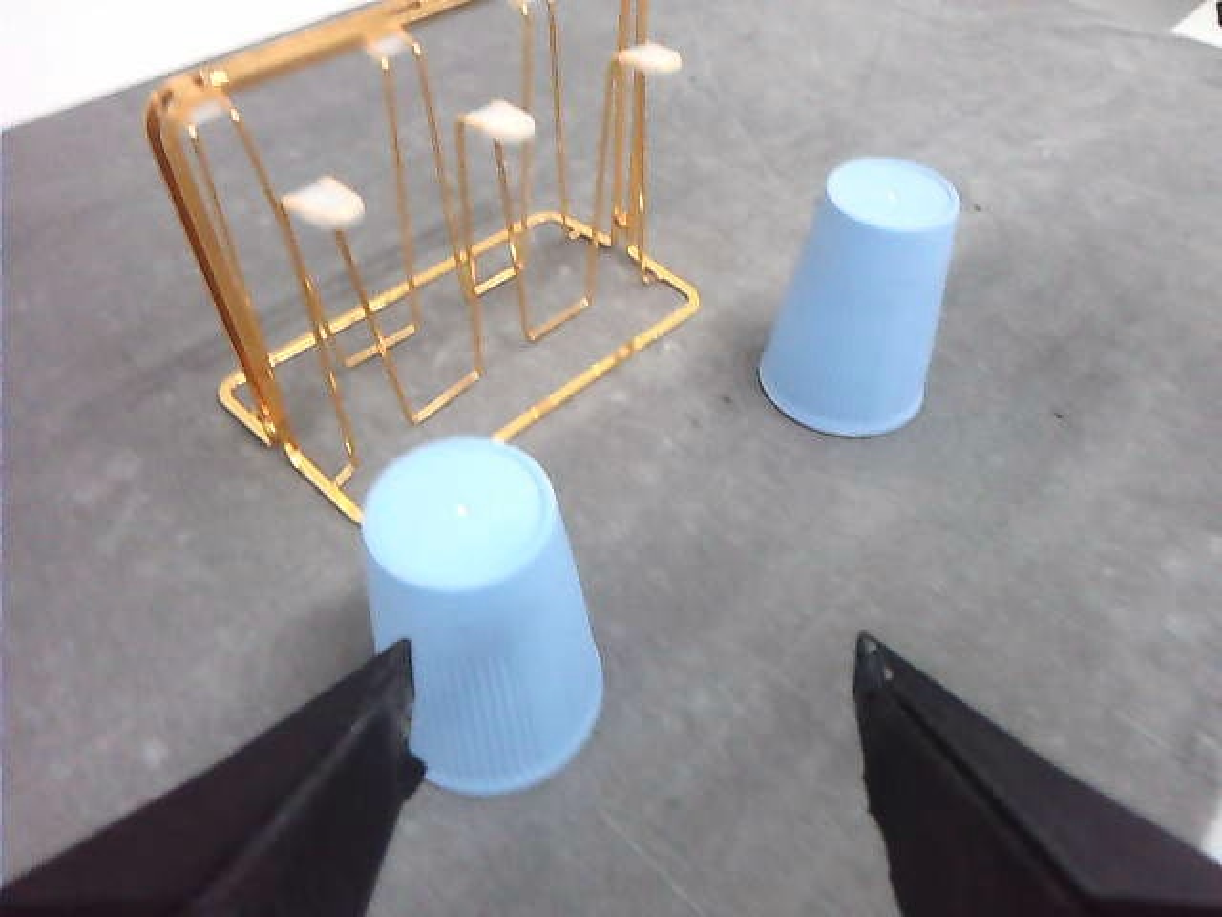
the blue cup seen at (850, 348) span: 0.127m
the blue cup seen at (850, 348) width: 0.067m
the blue cup seen at (850, 348) z distance from camera: 0.399m
